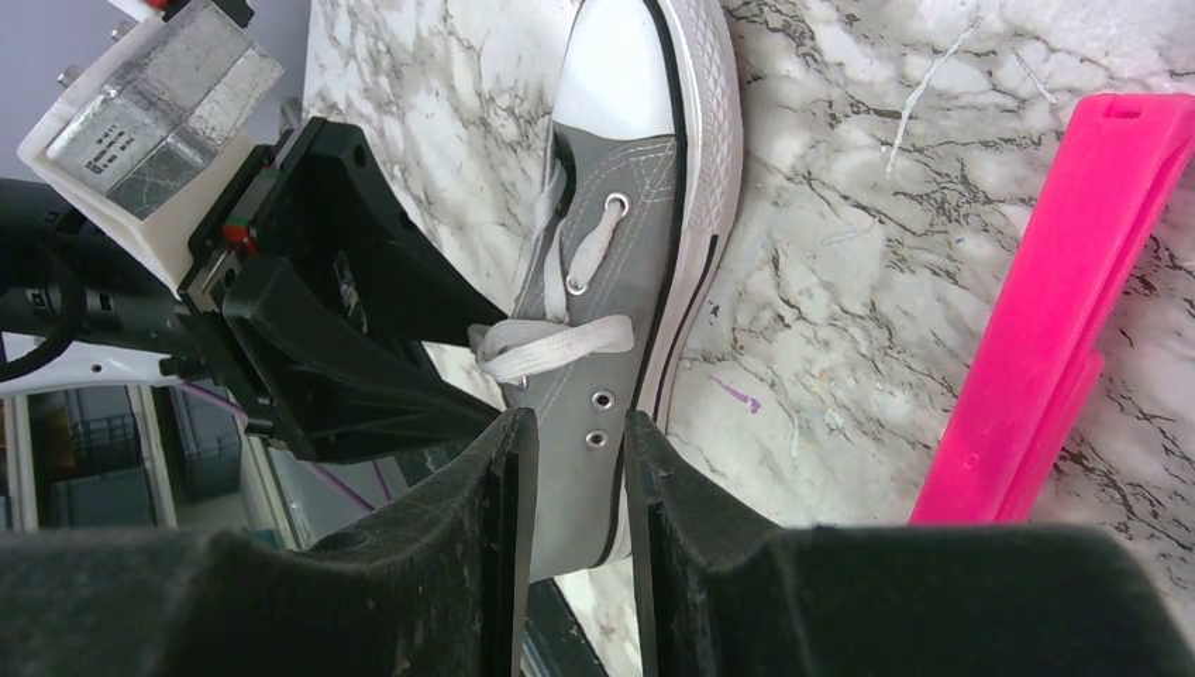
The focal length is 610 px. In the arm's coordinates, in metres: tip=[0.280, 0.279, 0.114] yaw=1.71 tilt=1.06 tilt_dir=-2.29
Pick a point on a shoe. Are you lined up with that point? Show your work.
Shoe: at (636, 203)
Where the gripper would land if lowered vertically: (806, 366)
Gap right in the picture ≈ -0.041 m
Gap up in the picture ≈ 0.056 m
Picture right, in the arm's axes = (cos(yaw), sin(yaw)) = (cos(1.71), sin(1.71)) = (-0.139, 0.990)
Picture up, in the arm's axes = (-sin(yaw), cos(yaw)) = (-0.990, -0.139)
Move = gap right * picture right + gap up * picture up = -0.041 * (-0.139, 0.990) + 0.056 * (-0.990, -0.139) = (-0.050, -0.048) m
Target = tip + move = (0.280, 0.279) + (-0.050, -0.048) = (0.230, 0.231) m
Length of the move = sqrt((-0.050)^2 + (-0.048)^2) = 0.069 m
Lined up (within 0.02 m)? 0.069 >= 0.02, so no
